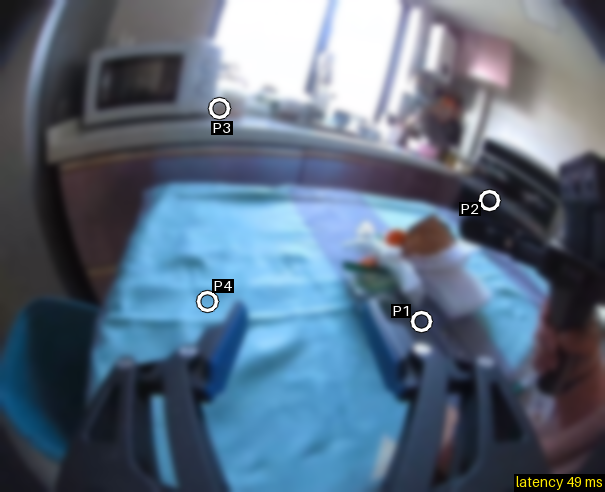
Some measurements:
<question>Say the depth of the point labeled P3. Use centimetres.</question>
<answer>71.7 cm</answer>
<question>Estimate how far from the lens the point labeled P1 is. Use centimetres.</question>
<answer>21.7 cm</answer>
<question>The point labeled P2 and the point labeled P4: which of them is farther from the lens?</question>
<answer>the point labeled P2</answer>
